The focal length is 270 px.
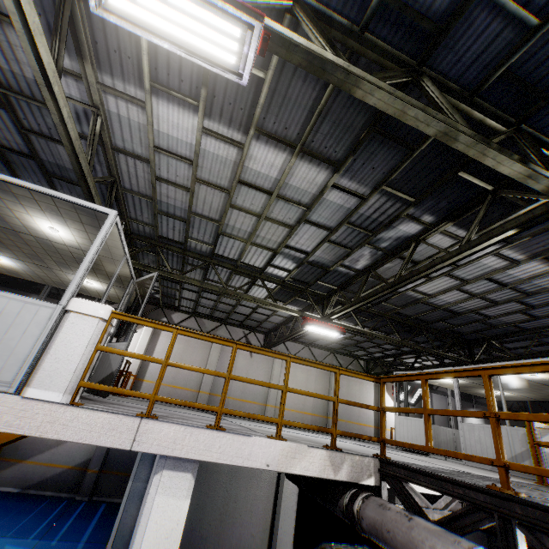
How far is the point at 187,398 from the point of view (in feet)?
48.3

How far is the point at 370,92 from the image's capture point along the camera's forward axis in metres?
3.21

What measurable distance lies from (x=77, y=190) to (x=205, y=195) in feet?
12.8

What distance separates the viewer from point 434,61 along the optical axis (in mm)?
3805

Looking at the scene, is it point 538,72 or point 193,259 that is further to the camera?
point 193,259

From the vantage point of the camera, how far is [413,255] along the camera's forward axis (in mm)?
7785

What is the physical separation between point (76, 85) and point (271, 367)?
1540 centimetres

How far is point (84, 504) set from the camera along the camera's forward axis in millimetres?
11406

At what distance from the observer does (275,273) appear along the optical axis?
10180 mm

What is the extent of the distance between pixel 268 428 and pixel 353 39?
8709mm

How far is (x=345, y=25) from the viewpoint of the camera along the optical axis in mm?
3508

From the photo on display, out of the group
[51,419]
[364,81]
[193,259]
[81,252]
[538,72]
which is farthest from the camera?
[193,259]

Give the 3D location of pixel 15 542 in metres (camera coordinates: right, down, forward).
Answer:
(-7.61, 7.89, 8.08)

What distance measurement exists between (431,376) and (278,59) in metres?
5.36

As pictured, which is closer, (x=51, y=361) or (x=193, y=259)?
(x=51, y=361)

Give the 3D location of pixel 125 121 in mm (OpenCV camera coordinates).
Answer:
(-2982, -3068, 5500)

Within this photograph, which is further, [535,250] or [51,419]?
[535,250]

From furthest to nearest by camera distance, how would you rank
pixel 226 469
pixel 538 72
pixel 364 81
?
pixel 226 469
pixel 538 72
pixel 364 81

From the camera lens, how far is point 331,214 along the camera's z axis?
6863mm

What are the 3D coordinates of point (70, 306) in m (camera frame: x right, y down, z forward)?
(-2.98, 0.47, 4.02)

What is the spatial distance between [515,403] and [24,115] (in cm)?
3314

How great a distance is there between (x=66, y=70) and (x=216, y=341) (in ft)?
17.5

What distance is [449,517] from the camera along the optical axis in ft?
11.1
